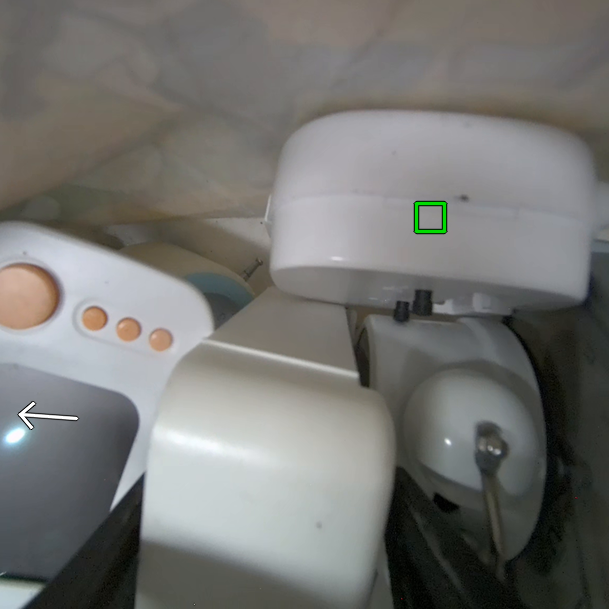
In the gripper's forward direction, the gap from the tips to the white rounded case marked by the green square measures 1 cm.
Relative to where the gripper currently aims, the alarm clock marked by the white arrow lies 6 cm to the left and 2 cm up.
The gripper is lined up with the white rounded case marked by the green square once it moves 3 cm to the right and 7 cm up.
